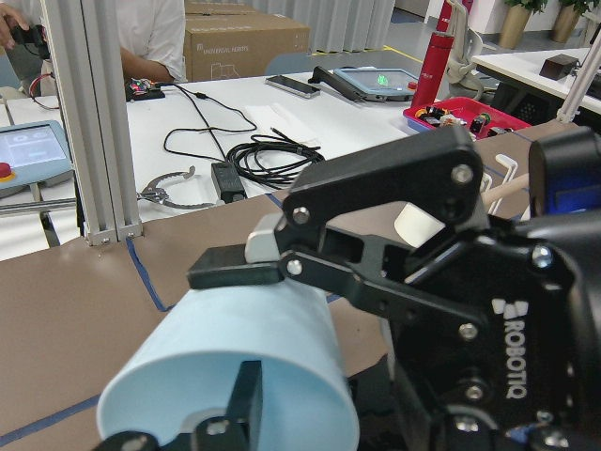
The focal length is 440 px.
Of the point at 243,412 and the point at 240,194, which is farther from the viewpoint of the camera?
the point at 240,194

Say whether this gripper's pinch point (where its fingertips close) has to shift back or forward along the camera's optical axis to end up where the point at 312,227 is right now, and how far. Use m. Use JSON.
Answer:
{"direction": "back", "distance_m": 0.019}

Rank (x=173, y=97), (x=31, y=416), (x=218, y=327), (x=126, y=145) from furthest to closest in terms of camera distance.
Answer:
1. (x=173, y=97)
2. (x=126, y=145)
3. (x=31, y=416)
4. (x=218, y=327)

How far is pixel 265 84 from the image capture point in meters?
1.337

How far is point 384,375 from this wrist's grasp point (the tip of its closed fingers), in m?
0.027

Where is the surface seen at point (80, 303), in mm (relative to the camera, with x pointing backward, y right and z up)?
(-490, -250, -86)

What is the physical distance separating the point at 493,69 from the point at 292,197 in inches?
84.55

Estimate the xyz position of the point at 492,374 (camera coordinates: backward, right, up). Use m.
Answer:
(-0.143, 0.063, -0.048)

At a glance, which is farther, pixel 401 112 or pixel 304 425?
pixel 401 112

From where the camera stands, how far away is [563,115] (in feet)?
3.862

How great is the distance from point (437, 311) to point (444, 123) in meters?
1.148

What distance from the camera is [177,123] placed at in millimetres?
1042

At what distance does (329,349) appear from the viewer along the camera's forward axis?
0.157 m

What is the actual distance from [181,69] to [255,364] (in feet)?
5.149

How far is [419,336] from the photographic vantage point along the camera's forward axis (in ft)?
0.483

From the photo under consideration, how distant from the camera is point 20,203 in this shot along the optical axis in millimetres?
726

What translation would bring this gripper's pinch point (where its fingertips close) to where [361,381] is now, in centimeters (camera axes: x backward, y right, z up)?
(-2.1, 1.2, -0.6)

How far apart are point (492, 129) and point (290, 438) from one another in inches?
47.22

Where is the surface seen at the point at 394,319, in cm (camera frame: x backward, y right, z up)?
(-14.2, 3.0, -3.0)

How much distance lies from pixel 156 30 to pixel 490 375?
1.550m

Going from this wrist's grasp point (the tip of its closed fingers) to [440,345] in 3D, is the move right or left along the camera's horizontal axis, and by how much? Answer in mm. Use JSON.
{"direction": "right", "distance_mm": 34}

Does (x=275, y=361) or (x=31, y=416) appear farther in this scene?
(x=31, y=416)

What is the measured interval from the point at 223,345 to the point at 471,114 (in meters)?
1.356

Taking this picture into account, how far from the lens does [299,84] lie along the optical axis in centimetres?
134.8

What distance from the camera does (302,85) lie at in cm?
134.3

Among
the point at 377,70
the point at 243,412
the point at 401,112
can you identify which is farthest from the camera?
the point at 377,70

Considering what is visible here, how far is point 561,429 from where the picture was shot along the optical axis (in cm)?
10.5
